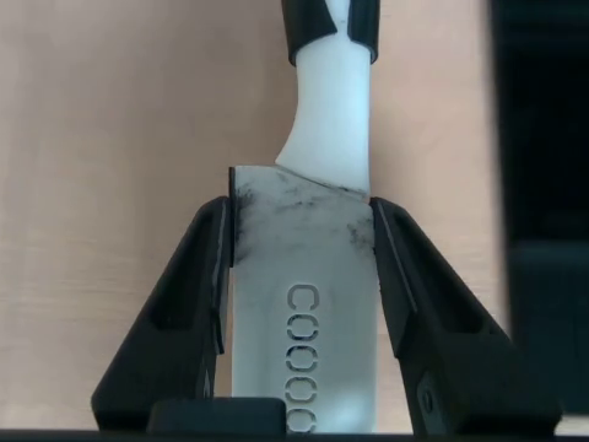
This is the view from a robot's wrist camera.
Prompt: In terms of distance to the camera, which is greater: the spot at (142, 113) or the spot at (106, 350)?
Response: I'd go with the spot at (142, 113).

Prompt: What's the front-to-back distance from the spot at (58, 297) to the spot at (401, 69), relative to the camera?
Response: 3.7 cm, approximately.

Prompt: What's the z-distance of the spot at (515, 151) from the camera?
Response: Somewhere near 19.3 cm.

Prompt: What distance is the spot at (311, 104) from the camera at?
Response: Somewhere near 13.0 cm.

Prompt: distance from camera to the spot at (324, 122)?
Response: Approximately 12.9 cm.

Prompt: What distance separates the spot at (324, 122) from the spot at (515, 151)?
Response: I get 11.3 cm.

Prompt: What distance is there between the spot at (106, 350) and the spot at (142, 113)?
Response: Looks like 10.5 cm.

